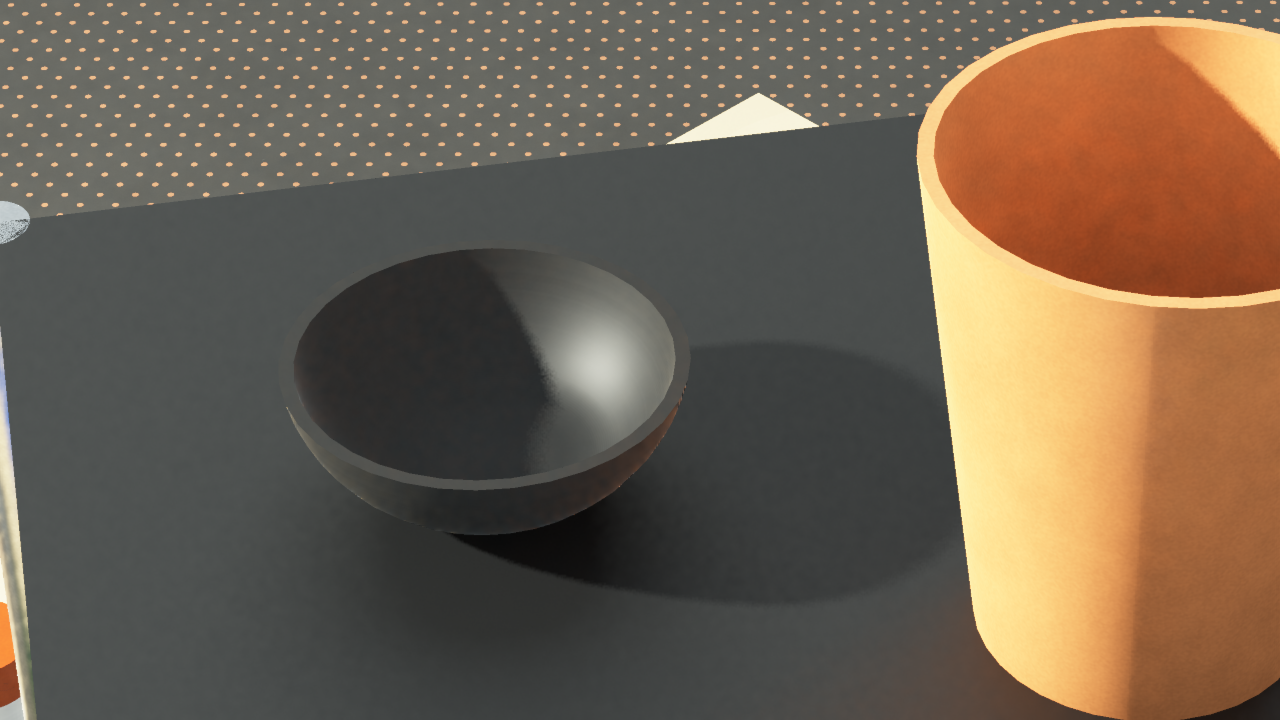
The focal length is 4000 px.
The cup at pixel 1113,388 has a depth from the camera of 0.688 meters.
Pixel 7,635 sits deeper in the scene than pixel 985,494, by 0.316 meters.
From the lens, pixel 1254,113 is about 0.745 meters away.
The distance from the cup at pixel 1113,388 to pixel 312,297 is 0.228 meters.
